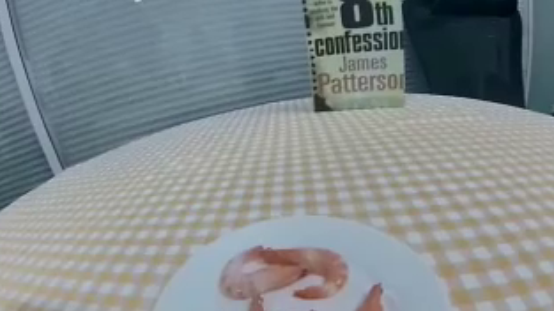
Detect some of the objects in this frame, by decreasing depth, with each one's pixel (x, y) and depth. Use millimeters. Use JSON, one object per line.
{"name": "cooked shrimp", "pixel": [257, 271], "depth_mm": 158}
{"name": "cooked shrimp", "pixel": [324, 264], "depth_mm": 151}

